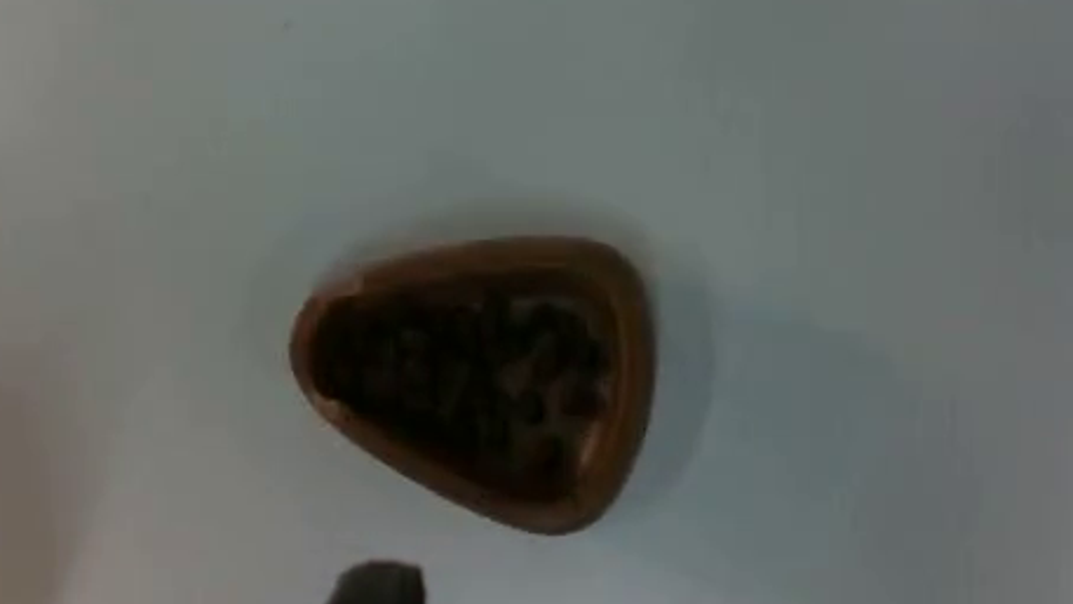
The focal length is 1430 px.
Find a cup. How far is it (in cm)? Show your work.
Location: (480, 374)
Endpoints: (299, 385), (653, 385)
Apparent size = 653 - 299 = 354 px
Actual size: about 9.2 cm
Distance from the camera = focal length * actual size / apparent size = 1430 * 9.2 / 354 = 37.2 cm
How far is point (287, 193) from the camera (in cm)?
39.5
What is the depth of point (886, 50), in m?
0.382
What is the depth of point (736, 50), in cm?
38.6
